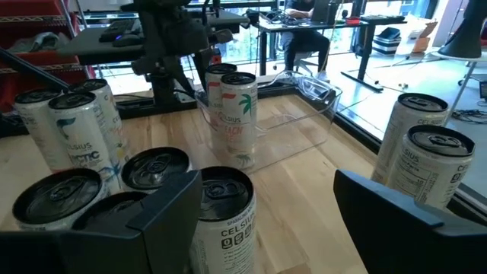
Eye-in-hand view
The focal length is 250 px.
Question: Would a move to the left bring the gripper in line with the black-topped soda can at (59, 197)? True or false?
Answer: True.

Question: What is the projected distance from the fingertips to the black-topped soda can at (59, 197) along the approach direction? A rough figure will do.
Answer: About 5cm along the axis.

